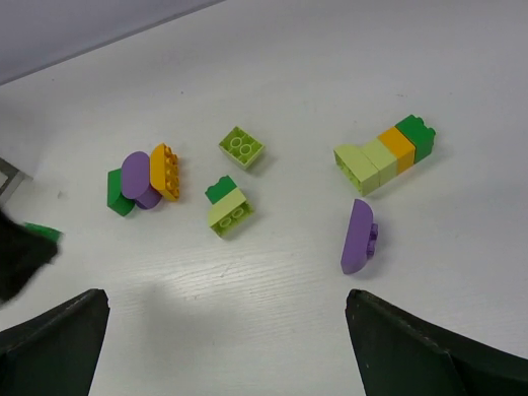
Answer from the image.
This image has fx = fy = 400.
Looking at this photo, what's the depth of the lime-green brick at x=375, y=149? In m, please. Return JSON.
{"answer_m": 0.367}
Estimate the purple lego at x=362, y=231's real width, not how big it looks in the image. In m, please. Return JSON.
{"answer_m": 0.026}
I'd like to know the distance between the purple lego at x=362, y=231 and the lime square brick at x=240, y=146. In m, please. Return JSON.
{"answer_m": 0.166}
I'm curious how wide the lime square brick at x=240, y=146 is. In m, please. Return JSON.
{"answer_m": 0.033}
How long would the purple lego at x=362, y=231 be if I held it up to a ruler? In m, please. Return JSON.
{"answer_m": 0.060}
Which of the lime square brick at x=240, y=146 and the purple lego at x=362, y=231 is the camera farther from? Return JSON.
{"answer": "lime square brick"}
